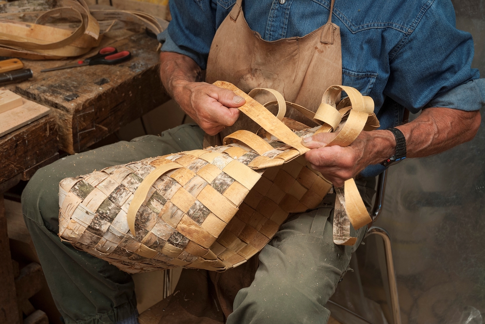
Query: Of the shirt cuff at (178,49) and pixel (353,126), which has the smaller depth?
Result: Pixel (353,126).
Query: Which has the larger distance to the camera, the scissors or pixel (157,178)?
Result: The scissors.
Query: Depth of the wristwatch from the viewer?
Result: About 92.6 cm.
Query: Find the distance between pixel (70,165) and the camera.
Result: About 100.1 cm.
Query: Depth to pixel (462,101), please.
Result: About 95.3 cm.
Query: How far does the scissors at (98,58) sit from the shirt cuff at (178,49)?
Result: About 18.7 cm.
